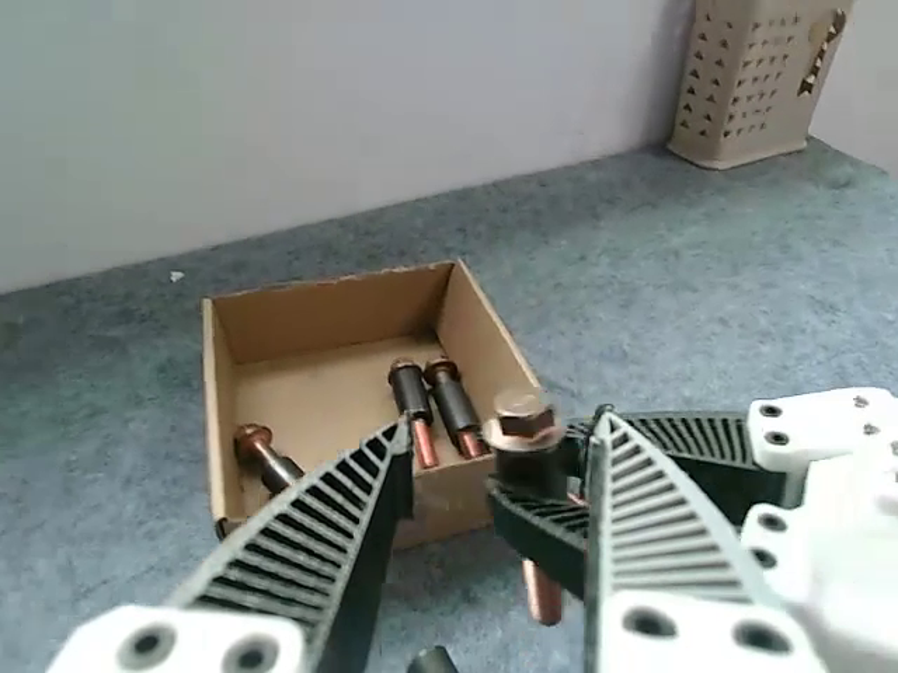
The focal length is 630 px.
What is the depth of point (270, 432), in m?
0.330
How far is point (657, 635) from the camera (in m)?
0.079
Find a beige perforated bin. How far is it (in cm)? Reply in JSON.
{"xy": [751, 77], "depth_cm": 58.0}
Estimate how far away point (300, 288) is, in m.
0.370
